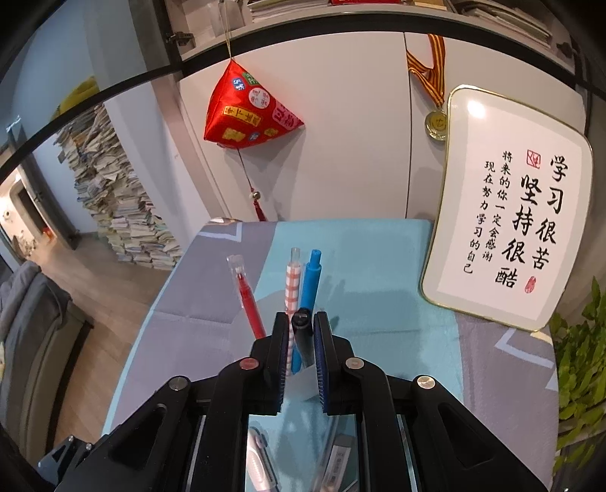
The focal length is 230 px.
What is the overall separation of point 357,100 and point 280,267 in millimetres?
361

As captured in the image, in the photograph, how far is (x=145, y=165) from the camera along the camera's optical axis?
21.04 inches

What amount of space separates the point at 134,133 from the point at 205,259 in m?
0.466

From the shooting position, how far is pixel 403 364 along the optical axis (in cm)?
20.4

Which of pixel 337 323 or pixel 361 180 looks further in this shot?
pixel 361 180

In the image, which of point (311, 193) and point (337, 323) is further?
point (311, 193)

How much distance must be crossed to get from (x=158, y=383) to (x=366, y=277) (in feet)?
0.999

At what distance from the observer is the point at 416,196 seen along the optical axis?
20.07 inches

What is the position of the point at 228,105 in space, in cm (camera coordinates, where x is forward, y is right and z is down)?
(32.8, -12.6, -26.5)

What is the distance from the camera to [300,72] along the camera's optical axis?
1.167 ft

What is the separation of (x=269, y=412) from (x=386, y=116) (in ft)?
1.650

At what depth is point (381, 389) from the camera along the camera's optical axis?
0.064 m

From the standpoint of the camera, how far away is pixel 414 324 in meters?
0.230

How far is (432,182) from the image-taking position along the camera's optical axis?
1.535 feet

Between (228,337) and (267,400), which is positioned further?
(228,337)

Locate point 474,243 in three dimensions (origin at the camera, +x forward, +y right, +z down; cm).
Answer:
(19.1, 17.8, -1.5)

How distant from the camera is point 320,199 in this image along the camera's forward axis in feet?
1.947
